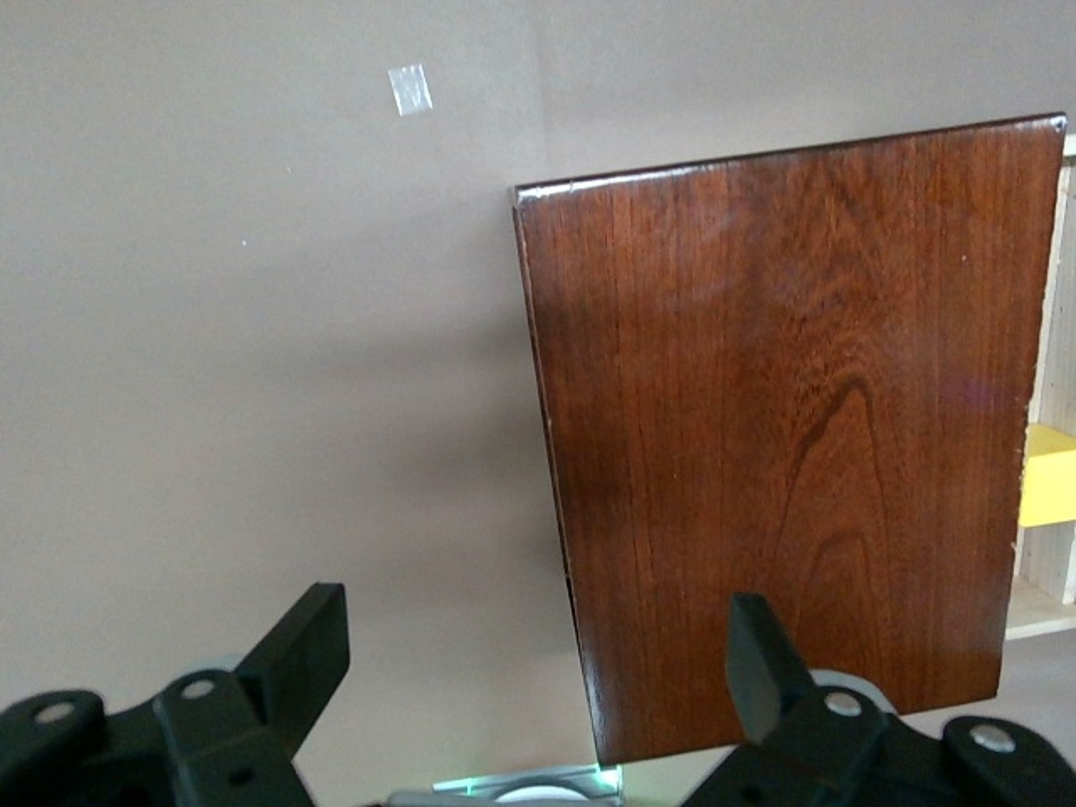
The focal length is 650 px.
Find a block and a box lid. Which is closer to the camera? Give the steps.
Block: at (1048, 474), depth ≈ 40.1 cm
Box lid: at (792, 436), depth ≈ 33.8 cm
Depths: 33.8 < 40.1
Closer to the camera: box lid
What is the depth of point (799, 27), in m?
0.463
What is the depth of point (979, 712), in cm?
67.8
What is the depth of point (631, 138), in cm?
48.0
